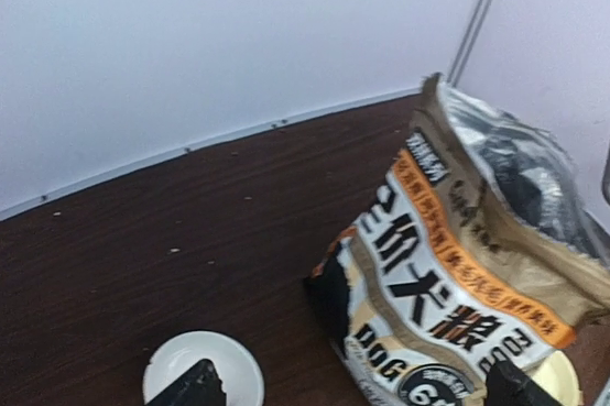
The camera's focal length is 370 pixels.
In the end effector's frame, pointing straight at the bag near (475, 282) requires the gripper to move down.
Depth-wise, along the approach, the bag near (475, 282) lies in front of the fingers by 11.6 centimetres.
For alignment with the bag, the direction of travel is right.
